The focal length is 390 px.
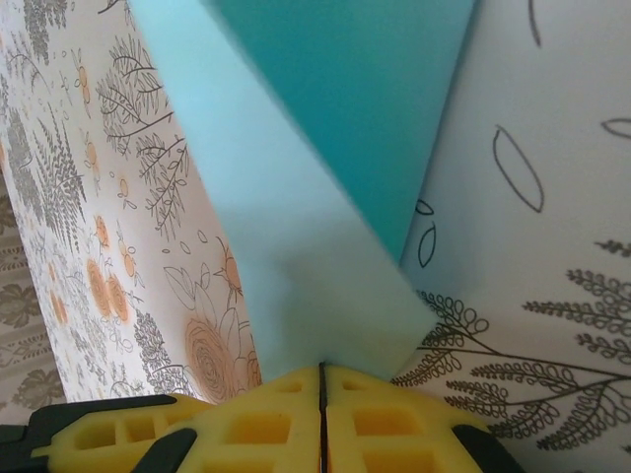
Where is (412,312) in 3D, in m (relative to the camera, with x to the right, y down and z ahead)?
(0.018, 0.014, 0.072)

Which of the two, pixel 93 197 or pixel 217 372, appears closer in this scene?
pixel 217 372

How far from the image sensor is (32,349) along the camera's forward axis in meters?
0.598

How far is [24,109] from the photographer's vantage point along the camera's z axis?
0.983ft

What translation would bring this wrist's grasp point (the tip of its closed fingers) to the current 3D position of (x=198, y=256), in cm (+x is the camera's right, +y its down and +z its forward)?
(-4.3, -2.8, 4.0)

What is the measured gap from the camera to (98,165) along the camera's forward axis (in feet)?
0.633

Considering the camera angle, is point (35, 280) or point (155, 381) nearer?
point (155, 381)

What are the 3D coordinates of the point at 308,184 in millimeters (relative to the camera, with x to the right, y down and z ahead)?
(-2, -10, 73)

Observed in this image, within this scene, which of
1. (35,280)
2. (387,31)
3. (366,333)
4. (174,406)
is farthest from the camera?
(35,280)

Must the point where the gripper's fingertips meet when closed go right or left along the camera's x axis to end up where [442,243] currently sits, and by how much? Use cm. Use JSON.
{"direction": "right", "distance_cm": 2.0}

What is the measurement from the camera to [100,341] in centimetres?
28.6

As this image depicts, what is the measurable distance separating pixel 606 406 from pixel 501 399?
0.015 meters

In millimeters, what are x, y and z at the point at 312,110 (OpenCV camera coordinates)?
(-1, -22, 67)

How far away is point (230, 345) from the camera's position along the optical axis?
0.131m

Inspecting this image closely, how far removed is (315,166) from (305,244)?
0.68 inches

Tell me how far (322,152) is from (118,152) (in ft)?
0.437

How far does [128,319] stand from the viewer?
217 mm

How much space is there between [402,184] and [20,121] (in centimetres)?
38.0

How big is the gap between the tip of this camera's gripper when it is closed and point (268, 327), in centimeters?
2.0

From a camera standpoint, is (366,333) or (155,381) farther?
(155,381)

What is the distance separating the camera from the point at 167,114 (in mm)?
127

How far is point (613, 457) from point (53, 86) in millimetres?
283

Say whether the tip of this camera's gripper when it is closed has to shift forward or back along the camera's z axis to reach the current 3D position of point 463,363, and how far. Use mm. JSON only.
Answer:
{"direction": "back", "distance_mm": 26}

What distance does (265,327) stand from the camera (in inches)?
3.99

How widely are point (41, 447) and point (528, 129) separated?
0.127 m

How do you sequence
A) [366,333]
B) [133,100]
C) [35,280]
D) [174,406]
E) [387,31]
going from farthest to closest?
[35,280] → [133,100] → [174,406] → [366,333] → [387,31]

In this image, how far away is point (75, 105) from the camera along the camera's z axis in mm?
198
